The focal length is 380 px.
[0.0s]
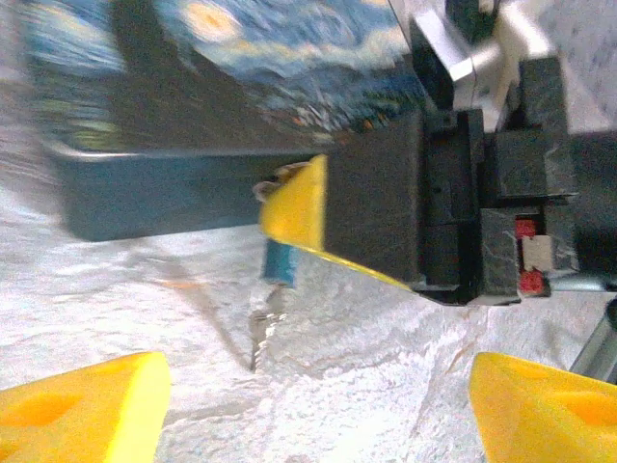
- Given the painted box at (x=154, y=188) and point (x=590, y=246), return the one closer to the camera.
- Point (x=590, y=246)
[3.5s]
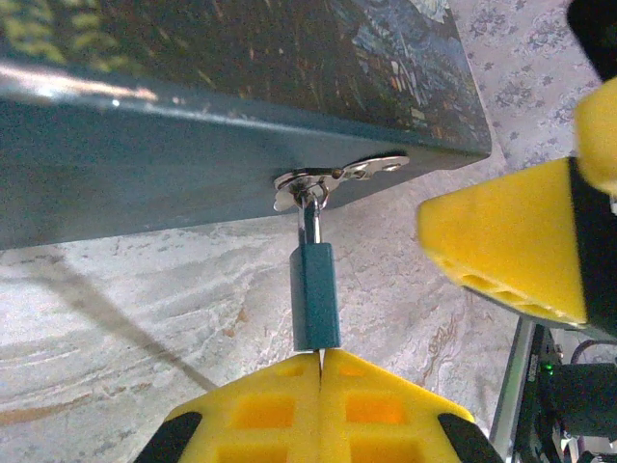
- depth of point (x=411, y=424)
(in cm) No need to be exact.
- 6 cm
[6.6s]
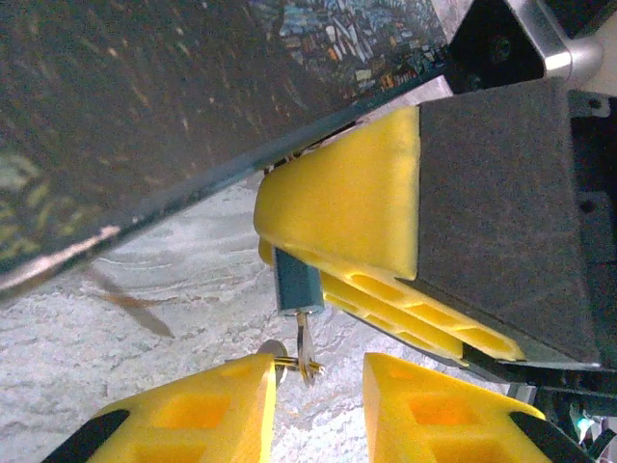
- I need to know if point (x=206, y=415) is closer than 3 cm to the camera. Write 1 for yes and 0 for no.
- 0
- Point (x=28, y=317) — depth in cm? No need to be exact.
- 9 cm
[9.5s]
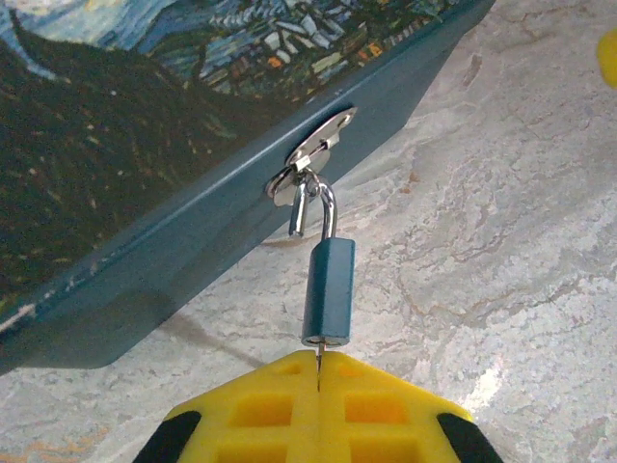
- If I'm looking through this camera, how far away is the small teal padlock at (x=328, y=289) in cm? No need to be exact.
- 8 cm
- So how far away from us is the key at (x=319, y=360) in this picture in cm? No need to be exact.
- 8 cm
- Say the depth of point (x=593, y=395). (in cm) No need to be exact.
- 14 cm
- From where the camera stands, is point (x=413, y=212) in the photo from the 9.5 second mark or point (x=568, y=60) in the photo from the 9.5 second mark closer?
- Point (x=413, y=212) in the photo from the 9.5 second mark
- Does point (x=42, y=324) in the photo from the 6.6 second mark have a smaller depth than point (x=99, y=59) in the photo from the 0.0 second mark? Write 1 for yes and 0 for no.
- 1
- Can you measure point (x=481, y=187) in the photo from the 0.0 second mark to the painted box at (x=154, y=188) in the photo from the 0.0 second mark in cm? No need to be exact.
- 11 cm
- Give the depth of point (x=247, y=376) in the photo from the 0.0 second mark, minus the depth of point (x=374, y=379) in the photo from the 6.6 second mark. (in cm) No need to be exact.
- 10 cm
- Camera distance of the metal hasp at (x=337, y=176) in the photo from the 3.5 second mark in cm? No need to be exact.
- 10 cm
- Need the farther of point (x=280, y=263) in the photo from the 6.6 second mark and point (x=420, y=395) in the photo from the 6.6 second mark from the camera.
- Point (x=280, y=263) in the photo from the 6.6 second mark
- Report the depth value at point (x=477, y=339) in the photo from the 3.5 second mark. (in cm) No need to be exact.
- 29 cm
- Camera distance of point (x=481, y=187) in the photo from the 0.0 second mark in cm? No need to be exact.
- 11 cm
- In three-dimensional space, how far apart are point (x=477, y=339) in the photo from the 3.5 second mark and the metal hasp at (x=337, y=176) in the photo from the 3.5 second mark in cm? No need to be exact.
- 25 cm
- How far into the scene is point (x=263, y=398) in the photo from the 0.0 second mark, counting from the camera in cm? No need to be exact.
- 17 cm
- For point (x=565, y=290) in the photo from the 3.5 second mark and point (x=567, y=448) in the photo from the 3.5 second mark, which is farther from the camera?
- Point (x=567, y=448) in the photo from the 3.5 second mark
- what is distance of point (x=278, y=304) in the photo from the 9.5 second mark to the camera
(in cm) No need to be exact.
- 13 cm
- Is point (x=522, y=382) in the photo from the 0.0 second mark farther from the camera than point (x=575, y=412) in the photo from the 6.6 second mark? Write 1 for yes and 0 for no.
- 0
